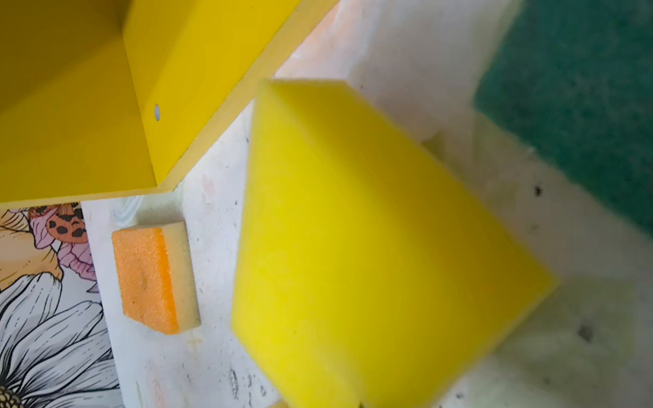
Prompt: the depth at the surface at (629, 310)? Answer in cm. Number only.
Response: 6.9

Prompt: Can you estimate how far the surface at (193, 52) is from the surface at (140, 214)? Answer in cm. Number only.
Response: 19.6

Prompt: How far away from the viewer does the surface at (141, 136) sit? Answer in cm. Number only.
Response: 26.8

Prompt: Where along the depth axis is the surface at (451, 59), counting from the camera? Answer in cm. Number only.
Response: 9.6

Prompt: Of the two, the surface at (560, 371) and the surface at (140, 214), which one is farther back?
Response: surface at (140, 214)

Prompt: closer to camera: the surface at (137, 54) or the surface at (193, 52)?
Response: surface at (193, 52)

